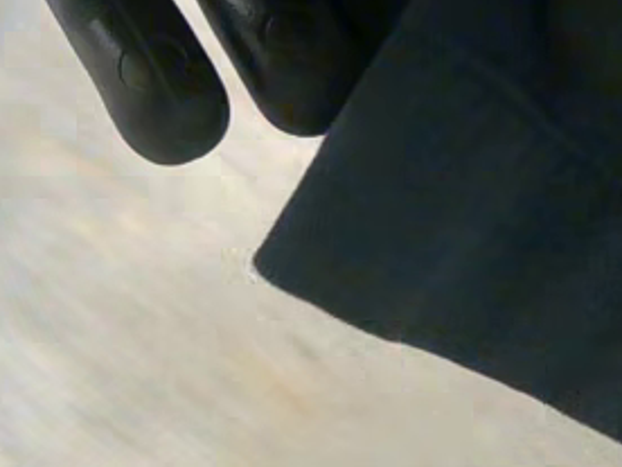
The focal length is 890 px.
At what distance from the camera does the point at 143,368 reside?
2.379ft

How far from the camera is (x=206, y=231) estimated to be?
0.731 m

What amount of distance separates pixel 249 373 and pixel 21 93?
1.268 ft

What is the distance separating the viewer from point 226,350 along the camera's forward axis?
693 mm

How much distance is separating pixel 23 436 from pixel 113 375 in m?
0.093

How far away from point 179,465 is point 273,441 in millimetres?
81

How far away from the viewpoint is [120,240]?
0.770m

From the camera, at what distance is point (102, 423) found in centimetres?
72.8

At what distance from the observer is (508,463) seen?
1.877 ft

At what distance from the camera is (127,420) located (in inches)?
28.30

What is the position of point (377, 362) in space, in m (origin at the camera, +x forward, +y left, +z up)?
(0.636, -0.048, -0.090)

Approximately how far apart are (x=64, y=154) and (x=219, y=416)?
0.297 meters

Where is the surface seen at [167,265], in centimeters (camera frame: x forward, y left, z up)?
(74.0, 11.4, -2.4)

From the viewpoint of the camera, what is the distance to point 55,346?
77.0 centimetres

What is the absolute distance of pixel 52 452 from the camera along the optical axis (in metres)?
0.742

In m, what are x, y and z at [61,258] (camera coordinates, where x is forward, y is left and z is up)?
(0.792, 0.212, -0.019)
